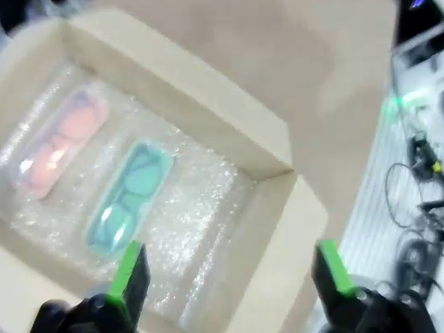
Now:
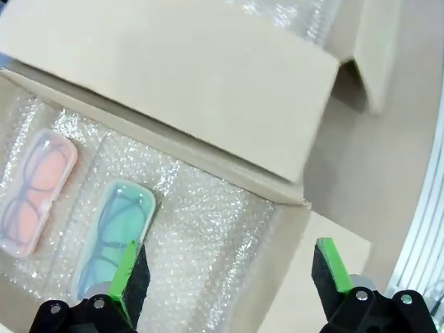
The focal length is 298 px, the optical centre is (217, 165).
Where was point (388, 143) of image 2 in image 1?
[337, 151]
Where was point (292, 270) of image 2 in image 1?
[283, 211]
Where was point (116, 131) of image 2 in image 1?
[145, 103]
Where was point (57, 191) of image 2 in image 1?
[84, 141]
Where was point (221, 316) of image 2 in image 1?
[210, 265]
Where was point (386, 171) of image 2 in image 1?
[334, 170]
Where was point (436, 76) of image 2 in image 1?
[376, 111]
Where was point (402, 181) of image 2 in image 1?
[345, 180]
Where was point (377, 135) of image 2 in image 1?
[330, 144]
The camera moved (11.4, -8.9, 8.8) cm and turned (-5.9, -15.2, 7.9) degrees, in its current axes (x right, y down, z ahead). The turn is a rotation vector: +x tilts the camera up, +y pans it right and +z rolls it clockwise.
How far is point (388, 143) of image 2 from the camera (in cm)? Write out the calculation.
In image 1: (337, 151)
Lens distortion: too large to triangulate
Depth ≈ 37.0 cm
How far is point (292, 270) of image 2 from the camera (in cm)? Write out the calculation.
In image 1: (283, 211)
Lens distortion: too large to triangulate
Depth ≈ 24.5 cm
